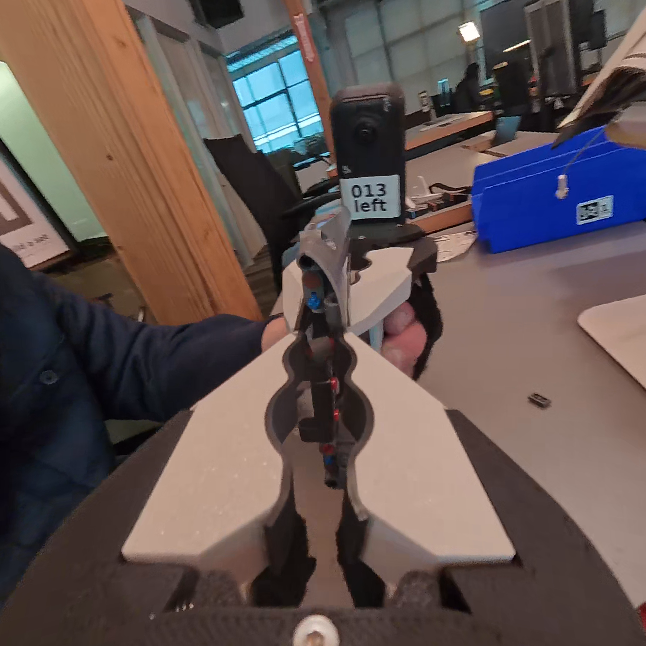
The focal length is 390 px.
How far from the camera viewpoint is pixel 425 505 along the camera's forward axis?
0.068m

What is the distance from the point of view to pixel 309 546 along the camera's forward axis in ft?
0.863

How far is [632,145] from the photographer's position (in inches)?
13.31

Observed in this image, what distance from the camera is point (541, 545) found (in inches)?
2.41

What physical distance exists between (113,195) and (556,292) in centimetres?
77.3

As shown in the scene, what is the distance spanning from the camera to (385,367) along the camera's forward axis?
0.361ft

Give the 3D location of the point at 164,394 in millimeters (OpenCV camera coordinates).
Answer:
(-184, 85, 443)

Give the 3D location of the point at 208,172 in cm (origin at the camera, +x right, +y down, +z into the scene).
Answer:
(-126.9, -161.4, 453.3)

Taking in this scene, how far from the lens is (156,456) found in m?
0.078

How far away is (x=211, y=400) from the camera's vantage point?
9.6 centimetres

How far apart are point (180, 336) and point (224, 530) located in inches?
16.56

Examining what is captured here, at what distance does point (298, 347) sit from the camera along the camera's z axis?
0.400 feet

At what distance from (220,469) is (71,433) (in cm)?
37.9

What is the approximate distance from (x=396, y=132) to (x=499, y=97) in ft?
15.374

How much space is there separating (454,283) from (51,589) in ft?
1.935

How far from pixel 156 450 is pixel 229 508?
2.3 cm

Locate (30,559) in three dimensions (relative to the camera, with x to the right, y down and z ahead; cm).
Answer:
(-24.3, 19.6, 29.9)

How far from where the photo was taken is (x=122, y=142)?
741 millimetres
